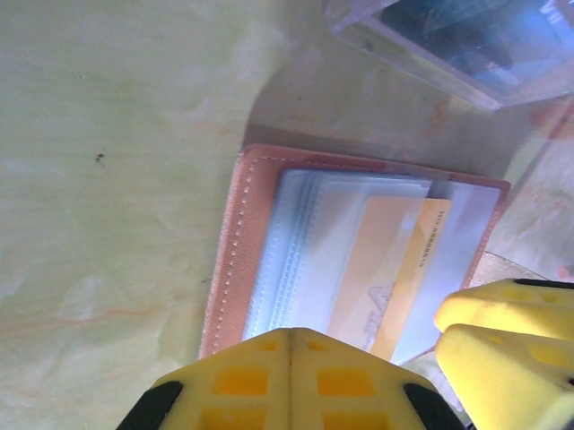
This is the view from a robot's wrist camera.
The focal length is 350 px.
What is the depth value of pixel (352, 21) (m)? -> 0.089m
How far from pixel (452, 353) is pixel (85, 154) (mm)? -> 123mm
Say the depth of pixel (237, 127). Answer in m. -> 0.086m
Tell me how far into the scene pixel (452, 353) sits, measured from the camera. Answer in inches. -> 4.7in
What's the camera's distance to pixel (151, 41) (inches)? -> 2.7in
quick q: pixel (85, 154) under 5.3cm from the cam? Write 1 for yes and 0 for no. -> 0
